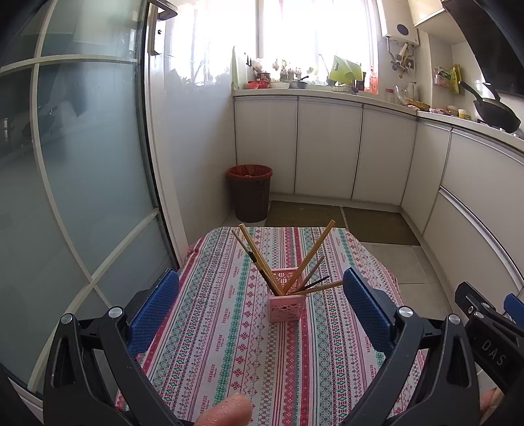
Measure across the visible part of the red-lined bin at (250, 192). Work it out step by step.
Actual size ≈ 23.9 cm
Edge pixels: (229, 193), (269, 193)
Size in pixels = 269 - 229 = 40 px
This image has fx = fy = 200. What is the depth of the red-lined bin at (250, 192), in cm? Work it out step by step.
Distance from the camera = focal length * actual size / size in pixels = 200 * 23.9 / 40 = 119.5 cm
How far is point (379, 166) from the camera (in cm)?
114.7
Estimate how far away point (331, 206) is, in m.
1.389
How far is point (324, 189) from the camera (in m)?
1.325
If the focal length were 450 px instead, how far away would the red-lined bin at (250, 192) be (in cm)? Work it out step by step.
Distance from the camera = focal length * actual size / size in pixels = 450 * 23.9 / 40 = 268.9 cm
